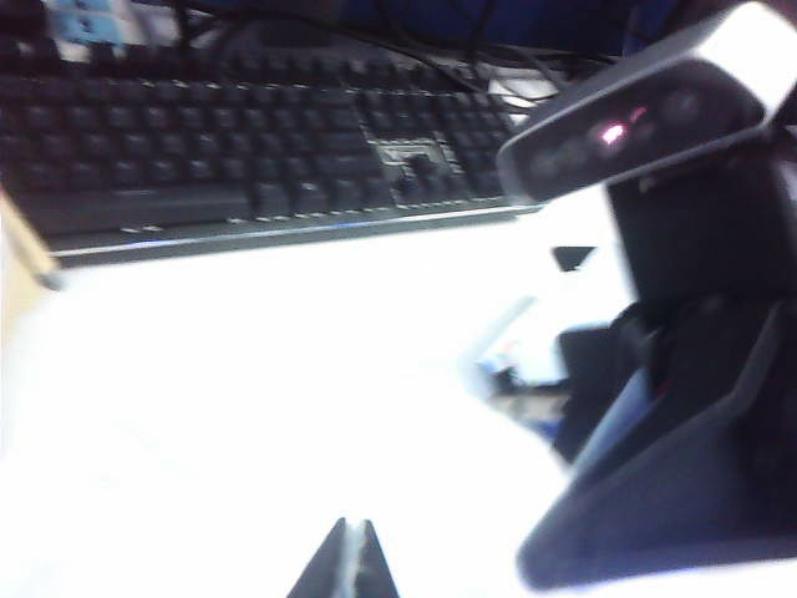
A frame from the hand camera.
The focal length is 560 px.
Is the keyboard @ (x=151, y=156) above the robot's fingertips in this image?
Yes.
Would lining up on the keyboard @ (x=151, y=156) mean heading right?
no
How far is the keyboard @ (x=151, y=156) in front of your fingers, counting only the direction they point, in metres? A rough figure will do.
0.24 m from the fingertips.
